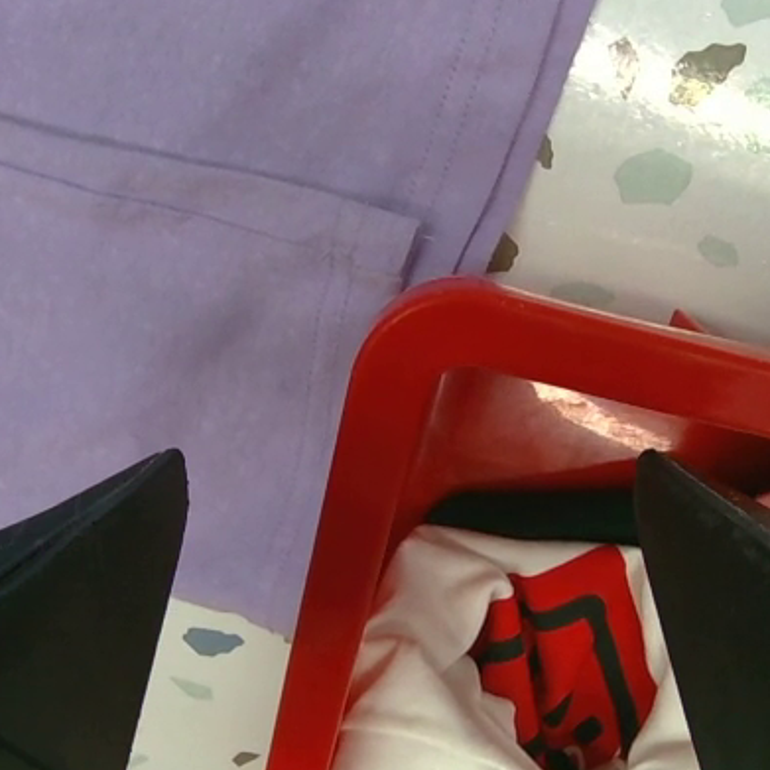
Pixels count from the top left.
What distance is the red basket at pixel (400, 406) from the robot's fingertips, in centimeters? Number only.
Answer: 1.6
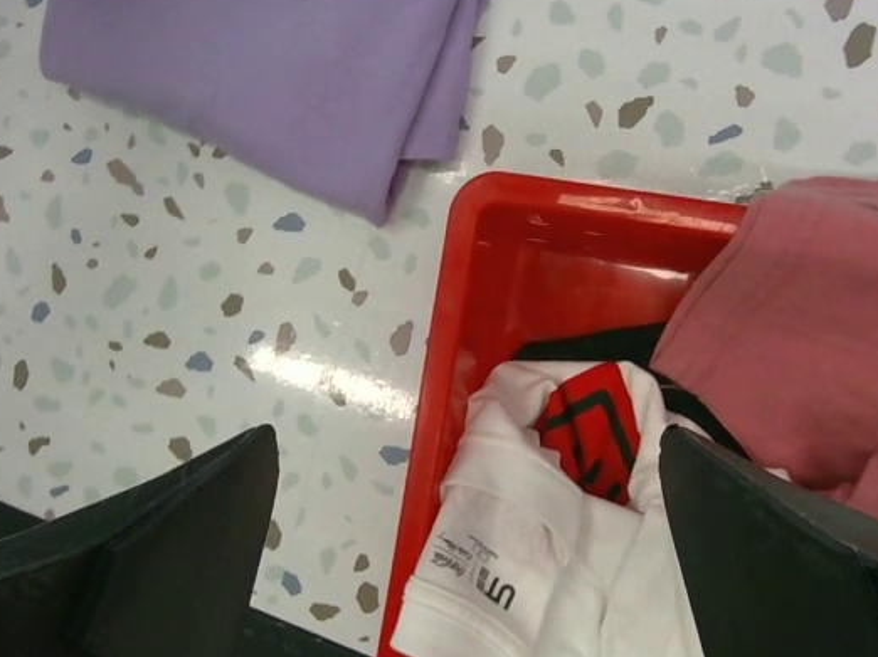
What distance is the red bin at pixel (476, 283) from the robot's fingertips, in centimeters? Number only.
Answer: 15.3
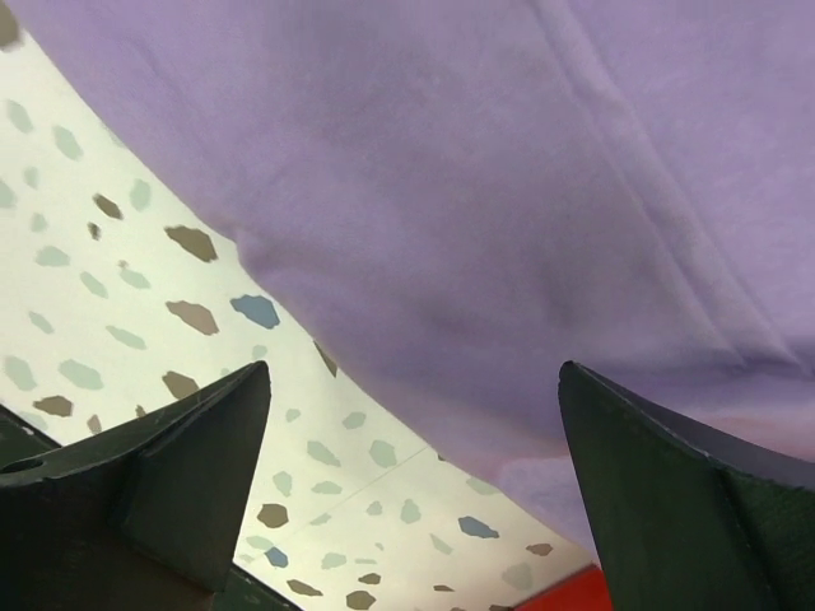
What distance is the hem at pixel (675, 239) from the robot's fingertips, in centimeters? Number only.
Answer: 8.8
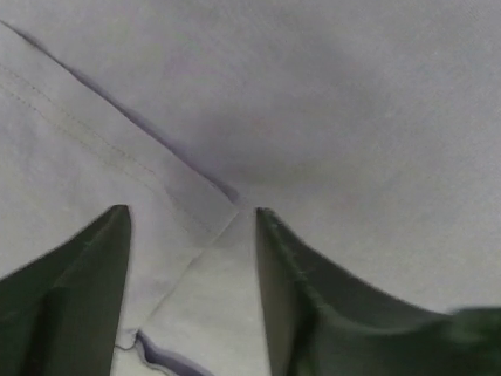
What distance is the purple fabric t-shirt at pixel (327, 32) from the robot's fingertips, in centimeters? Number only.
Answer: 7.3
